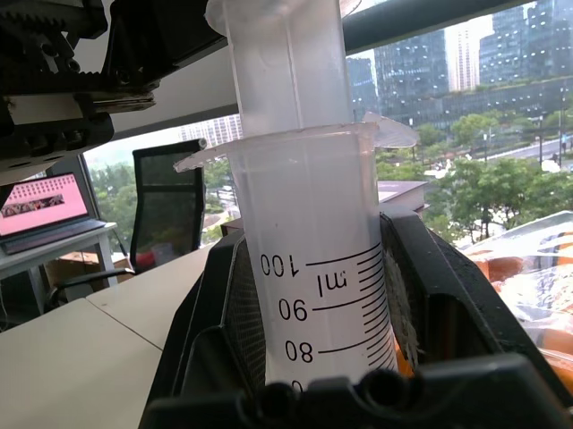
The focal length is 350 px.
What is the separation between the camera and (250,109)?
0.083 metres

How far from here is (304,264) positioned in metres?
0.079

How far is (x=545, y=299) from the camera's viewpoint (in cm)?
20.4

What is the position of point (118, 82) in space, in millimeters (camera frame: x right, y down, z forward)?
(-52, -42, 112)

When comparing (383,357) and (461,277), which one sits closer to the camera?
(461,277)

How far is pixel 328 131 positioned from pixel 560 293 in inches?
8.38

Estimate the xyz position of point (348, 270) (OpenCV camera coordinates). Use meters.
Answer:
(0.015, 0.013, 0.081)

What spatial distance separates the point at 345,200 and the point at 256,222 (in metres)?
0.021

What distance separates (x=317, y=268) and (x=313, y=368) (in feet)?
0.084

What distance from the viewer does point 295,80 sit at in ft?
0.258

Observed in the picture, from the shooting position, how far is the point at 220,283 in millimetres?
74

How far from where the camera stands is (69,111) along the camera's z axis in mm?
101

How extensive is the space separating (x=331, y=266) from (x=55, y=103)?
0.287 feet

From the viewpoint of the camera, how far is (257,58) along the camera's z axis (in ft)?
0.261

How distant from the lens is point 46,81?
95mm
